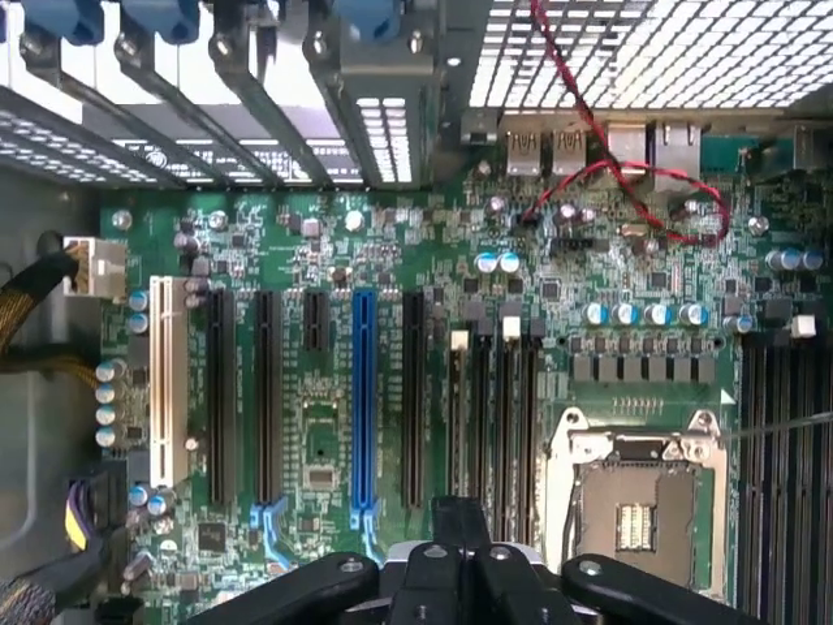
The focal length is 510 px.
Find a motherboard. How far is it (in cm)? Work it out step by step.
Pixel: (328, 361)
Opposite edges: (97, 393), (748, 369)
Span in pixels = sqrt((748 - 97)**2 + (393 - 369)**2) = 651 px
True span ~ 27.5 cm
Depth = focal length * true span / span in pixels = 510 * 27.5 / 651 = 21.5 cm
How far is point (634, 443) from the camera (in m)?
0.22
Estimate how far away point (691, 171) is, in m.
0.19
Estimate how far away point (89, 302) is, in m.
0.22
